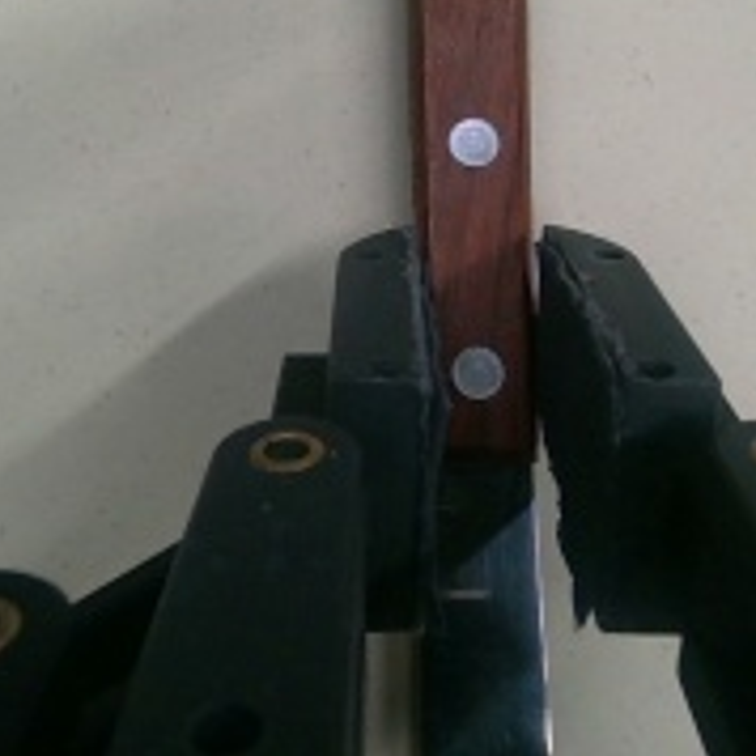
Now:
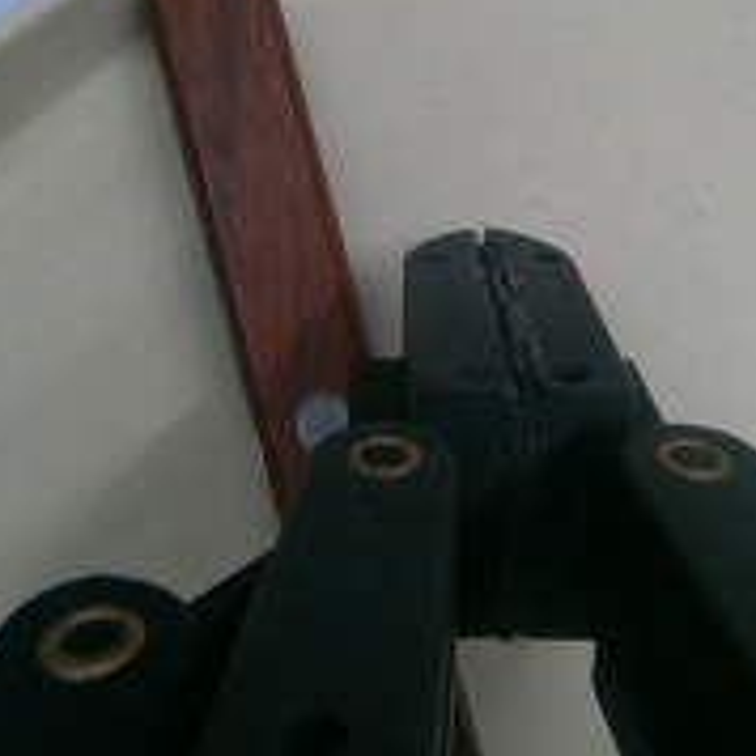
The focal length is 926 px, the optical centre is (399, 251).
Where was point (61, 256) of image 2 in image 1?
[30, 56]
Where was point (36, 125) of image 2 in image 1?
out of view
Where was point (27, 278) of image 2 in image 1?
out of view
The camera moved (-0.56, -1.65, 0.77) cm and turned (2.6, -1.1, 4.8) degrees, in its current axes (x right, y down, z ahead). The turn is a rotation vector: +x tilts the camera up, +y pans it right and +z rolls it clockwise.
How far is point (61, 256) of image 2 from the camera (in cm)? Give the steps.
Same point in image 1: (30, 56)
Lens distortion: small
Without the rotation = (30, 56) rotated by (-2.6, 1.1, -4.8) degrees = (40, 131)
Shift in y = 131 - 256 = -125 px
Pixels from centre = 131 - 251 = -120 px
Depth = (focal length * move down - pixels from centre * move ahead) / shift = (926 * (-1.65) - (-120) * 0.77) / (-125) = (-1527.9 - (-92.4)) / (-125) = -1435.5 / (-125) = 11.5 cm
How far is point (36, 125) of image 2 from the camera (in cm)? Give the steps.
Same point in image 1: out of view, so can't triangulate
Depth by eye ~ 11.8 cm
